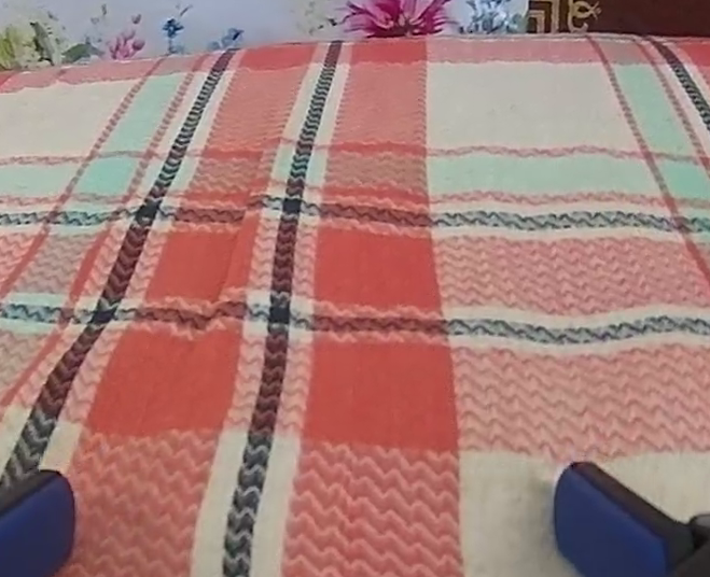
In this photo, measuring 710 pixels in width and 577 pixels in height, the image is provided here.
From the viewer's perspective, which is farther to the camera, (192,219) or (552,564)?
(192,219)

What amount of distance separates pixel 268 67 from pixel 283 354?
19.3cm

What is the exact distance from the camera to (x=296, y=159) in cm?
26.5

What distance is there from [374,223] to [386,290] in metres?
0.032

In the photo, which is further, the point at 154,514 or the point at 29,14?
the point at 29,14

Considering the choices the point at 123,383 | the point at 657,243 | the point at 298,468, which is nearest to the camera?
the point at 298,468

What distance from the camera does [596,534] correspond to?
118mm

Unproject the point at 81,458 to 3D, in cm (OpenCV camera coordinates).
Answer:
(-5.8, 3.6, 16.2)

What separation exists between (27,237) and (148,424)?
0.100 m

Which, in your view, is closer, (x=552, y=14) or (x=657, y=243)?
(x=657, y=243)

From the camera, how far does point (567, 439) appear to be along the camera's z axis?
166mm

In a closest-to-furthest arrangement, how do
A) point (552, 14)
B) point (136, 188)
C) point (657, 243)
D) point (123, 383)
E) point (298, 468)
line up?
point (298, 468) < point (123, 383) < point (657, 243) < point (136, 188) < point (552, 14)

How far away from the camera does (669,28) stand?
0.385 m

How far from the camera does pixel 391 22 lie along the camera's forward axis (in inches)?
15.36

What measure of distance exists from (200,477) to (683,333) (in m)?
0.123

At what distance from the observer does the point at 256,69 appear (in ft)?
1.117

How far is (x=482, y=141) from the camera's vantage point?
0.275m

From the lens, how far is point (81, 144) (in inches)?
11.32

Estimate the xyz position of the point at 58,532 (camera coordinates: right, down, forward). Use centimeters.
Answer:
(-5.0, 4.2, 12.6)

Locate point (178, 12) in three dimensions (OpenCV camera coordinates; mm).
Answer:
(-90, -142, 389)

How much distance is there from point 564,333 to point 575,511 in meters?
0.075

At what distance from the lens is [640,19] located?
38.4 cm

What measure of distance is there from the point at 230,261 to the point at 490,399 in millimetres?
85
